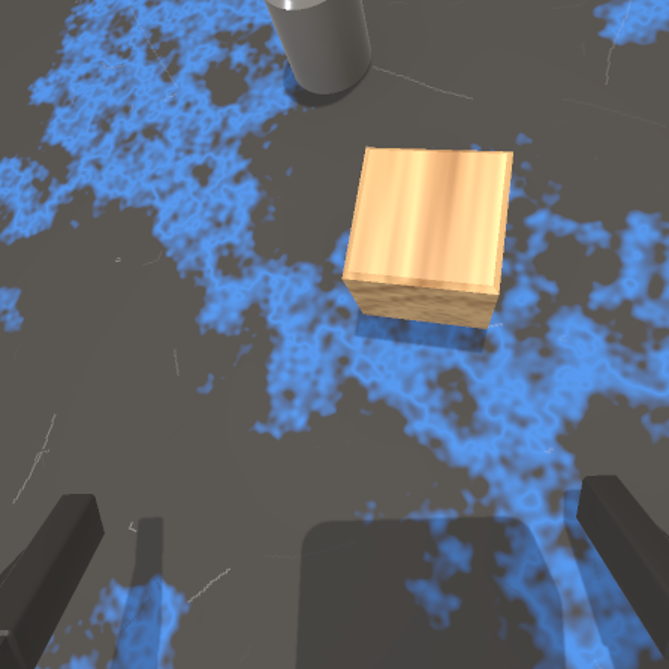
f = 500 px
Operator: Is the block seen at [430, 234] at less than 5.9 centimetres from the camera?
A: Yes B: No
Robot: B
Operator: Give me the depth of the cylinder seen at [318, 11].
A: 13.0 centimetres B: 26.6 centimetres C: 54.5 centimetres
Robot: A
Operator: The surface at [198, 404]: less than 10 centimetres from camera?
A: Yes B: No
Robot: B
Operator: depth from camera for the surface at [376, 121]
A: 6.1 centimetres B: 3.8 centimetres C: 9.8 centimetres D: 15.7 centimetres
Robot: D
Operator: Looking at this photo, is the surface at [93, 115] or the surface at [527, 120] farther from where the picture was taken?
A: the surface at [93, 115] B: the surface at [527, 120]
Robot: A
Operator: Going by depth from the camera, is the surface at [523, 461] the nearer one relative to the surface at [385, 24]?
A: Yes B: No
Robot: A
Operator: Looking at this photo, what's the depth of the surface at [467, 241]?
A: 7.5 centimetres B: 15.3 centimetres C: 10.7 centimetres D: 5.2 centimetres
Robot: C
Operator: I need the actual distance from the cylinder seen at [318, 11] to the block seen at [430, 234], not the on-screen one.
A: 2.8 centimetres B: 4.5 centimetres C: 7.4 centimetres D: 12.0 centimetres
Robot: C
